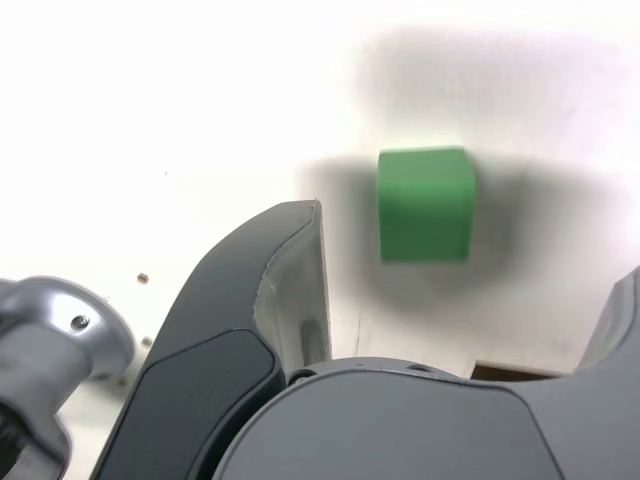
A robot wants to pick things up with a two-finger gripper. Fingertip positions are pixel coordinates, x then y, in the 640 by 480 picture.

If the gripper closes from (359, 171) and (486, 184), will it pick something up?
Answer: Yes

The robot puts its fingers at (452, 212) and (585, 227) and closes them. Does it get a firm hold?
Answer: No

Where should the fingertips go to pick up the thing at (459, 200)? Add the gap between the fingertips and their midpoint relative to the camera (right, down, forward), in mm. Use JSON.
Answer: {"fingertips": [[357, 197], [488, 191]], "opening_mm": 62, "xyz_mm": [51, -22, 190]}

